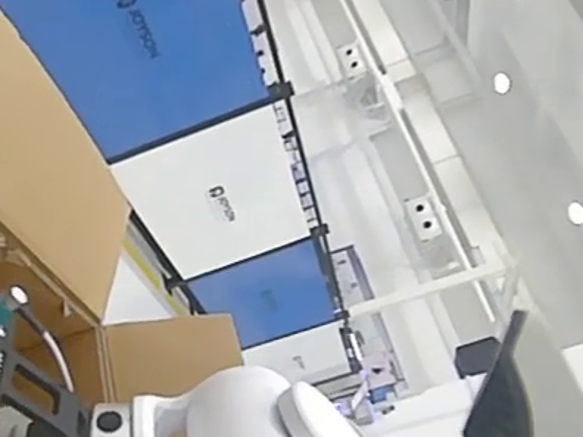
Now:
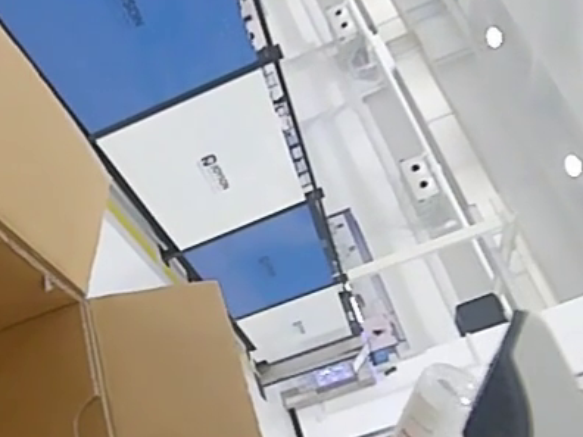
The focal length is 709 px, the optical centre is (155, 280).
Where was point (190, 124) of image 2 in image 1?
[200, 155]
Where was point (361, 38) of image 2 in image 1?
[370, 78]
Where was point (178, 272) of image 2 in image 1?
[181, 302]
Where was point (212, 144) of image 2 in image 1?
[221, 176]
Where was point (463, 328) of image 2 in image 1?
[462, 371]
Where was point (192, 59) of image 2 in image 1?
[204, 92]
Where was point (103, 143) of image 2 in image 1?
[116, 170]
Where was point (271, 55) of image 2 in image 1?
[282, 91]
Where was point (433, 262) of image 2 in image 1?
[434, 303]
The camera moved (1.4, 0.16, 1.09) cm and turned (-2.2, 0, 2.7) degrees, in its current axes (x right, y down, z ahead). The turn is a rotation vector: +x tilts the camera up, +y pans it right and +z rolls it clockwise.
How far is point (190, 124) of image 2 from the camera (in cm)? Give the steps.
Match in image 1: (200, 155)
Lens distortion: small
With the camera's turn undone = (200, 155) rotated by (2.2, 0, -2.7) degrees = (194, 125)
Shift in x = 194 - 190 = 4 px, too small to triangulate
Depth ≈ 367.6 cm
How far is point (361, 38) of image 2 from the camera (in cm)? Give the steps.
Match in image 1: (370, 78)
Lens distortion: small
With the camera's turn undone = (370, 78) rotated by (2.2, 0, -2.7) degrees = (362, 38)
Shift in x = 362 - 361 = 1 px, too small to triangulate
Depth ≈ 692.1 cm
